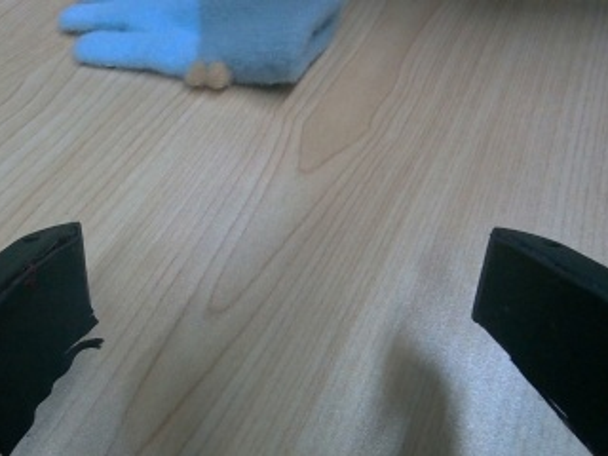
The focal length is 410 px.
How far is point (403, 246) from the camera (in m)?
0.127
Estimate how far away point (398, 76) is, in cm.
17.1
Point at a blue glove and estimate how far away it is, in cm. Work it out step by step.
Position in the image: (211, 42)
Endpoints: (76, 43), (327, 43)
Size in pixels = 327 - 76 = 251 px
Real size ≈ 11.1 cm
Depth = focal length × real size / size in pixels = 410 × 11.1 / 251 = 18.1 cm
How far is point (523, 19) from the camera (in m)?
0.190
